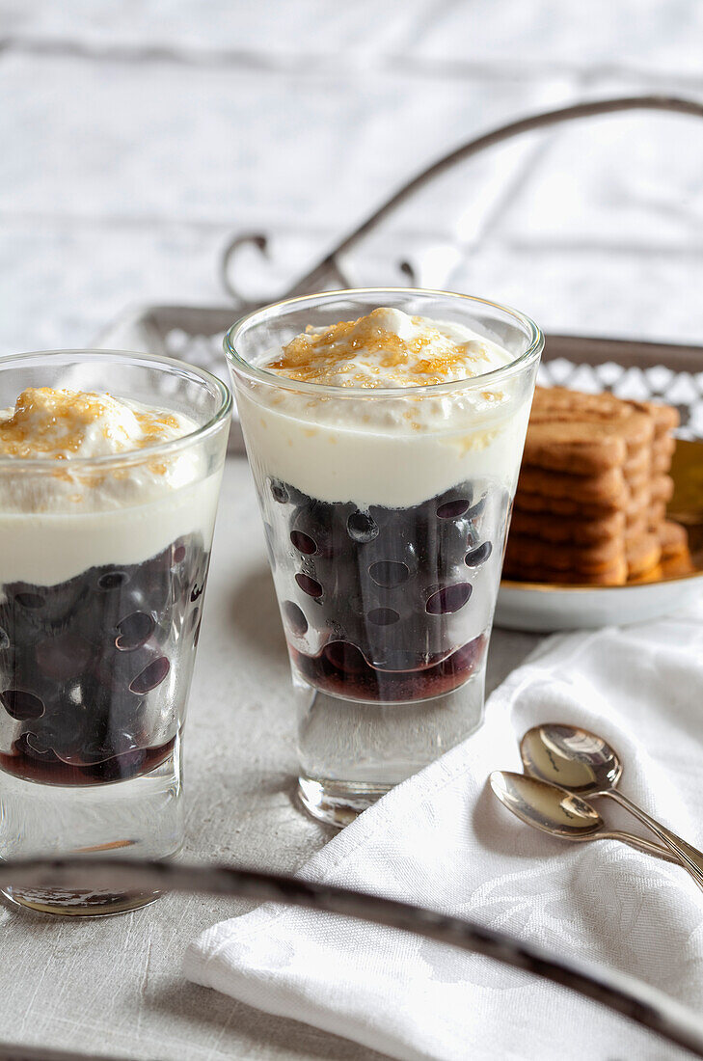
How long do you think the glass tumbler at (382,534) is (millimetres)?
Roughly 112 mm.

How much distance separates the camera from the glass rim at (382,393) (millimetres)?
That's 355 mm.

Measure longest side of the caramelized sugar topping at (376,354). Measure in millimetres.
Best guess, 47 mm.

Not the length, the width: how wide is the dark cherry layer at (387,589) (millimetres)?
The dark cherry layer at (387,589): about 47 mm.

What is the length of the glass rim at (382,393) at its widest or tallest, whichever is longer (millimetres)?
Around 67 mm long.

